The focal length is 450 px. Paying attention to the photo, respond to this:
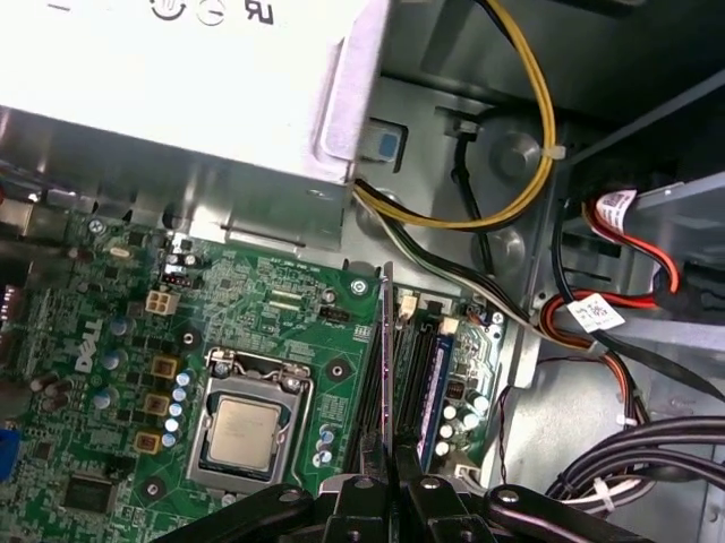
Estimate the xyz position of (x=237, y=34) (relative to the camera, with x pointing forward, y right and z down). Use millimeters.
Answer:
(85, -24, -47)

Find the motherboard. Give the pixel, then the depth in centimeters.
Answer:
(273, 328), 22.5 centimeters

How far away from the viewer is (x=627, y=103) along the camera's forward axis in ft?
0.69

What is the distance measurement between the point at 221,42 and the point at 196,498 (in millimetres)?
211

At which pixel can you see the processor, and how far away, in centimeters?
(245, 433), 21.6 centimeters

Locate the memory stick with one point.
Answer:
(387, 341)

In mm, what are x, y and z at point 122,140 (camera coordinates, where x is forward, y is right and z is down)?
(89, -47, -27)

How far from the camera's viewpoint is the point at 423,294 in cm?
23.0

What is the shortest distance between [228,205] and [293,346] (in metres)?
0.10

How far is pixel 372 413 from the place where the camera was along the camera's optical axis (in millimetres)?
221

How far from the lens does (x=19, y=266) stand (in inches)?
7.44

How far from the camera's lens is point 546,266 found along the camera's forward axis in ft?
0.79

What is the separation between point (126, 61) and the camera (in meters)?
0.08

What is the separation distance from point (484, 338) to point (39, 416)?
22.4cm

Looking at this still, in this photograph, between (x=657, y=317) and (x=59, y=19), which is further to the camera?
(x=657, y=317)

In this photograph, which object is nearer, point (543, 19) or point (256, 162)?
point (256, 162)

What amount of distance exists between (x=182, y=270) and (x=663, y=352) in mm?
217

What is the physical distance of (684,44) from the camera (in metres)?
0.16

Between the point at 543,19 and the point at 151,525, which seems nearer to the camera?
the point at 543,19

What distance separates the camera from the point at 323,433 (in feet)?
0.71
